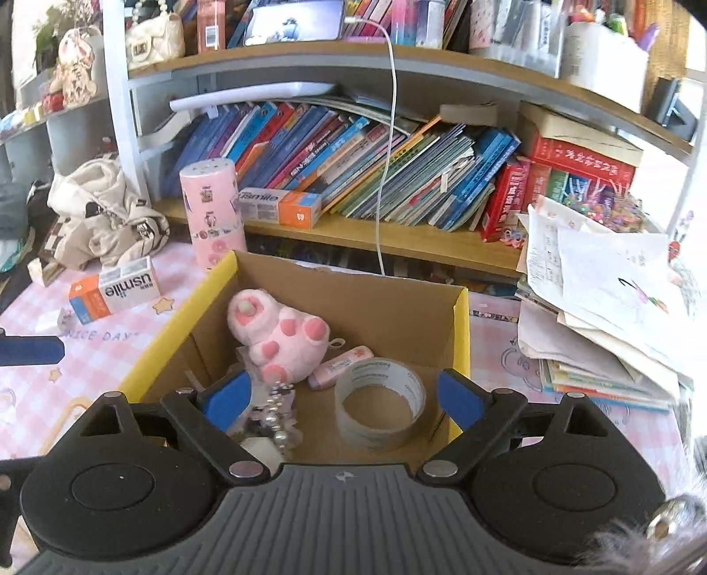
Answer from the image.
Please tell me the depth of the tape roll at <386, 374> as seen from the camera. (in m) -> Roughly 0.324 m
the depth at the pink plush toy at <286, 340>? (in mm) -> Roughly 307 mm
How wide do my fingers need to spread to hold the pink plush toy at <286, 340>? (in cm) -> Roughly 6.4 cm
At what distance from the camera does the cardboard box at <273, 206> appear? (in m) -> Roughly 0.517 m
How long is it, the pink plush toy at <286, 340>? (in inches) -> Roughly 4.0 in
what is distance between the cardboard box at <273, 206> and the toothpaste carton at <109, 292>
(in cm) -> Roughly 29.3 cm
